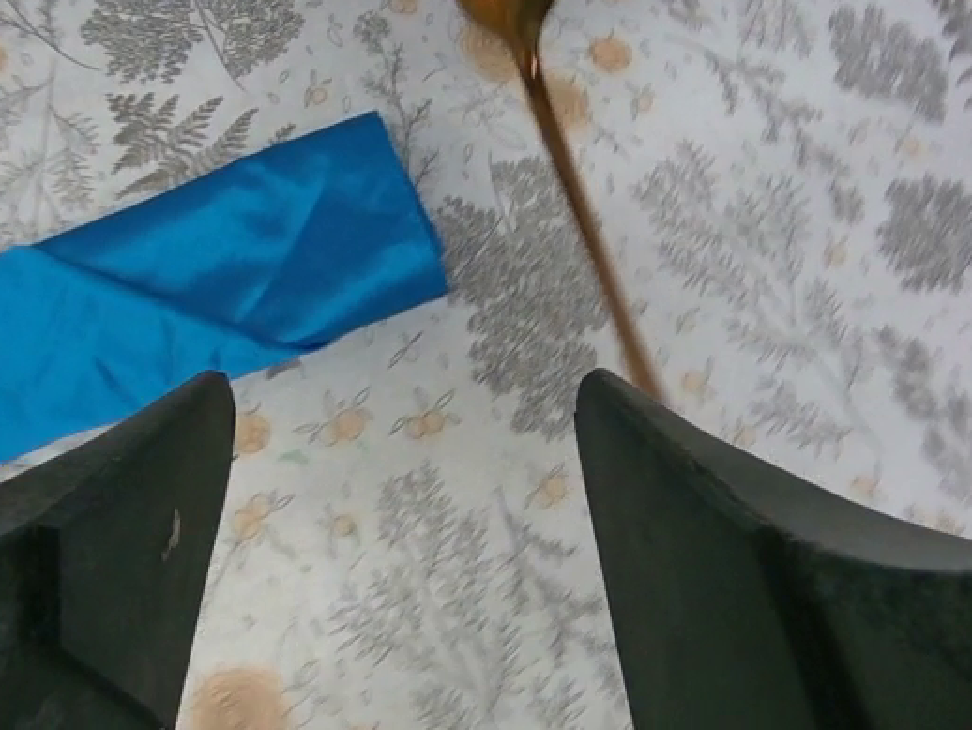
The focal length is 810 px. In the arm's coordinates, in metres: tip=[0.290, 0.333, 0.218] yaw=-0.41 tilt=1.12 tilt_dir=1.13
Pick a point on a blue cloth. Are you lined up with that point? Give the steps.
Blue cloth: at (21, 349)
Where the gripper would land if lowered straight down: (382, 449)
Error right in the picture ≈ -0.151 m
Error up in the picture ≈ 0.040 m
Picture right, in the arm's axes = (cos(yaw), sin(yaw)) = (cos(-0.41), sin(-0.41)) = (0.917, -0.399)
Picture up, in the arm's axes = (-sin(yaw), cos(yaw)) = (0.399, 0.917)
Move = error right × picture right + error up × picture up = -0.151 × (0.917, -0.399) + 0.040 × (0.399, 0.917) = (-0.123, 0.097) m
Goal = tip + move = (0.290, 0.333) + (-0.123, 0.097) = (0.167, 0.430) m
Length of the move = √((-0.123)² + 0.097²) = 0.157 m
Lined up (within 0.02 m)? 0.157 ≥ 0.02, so no
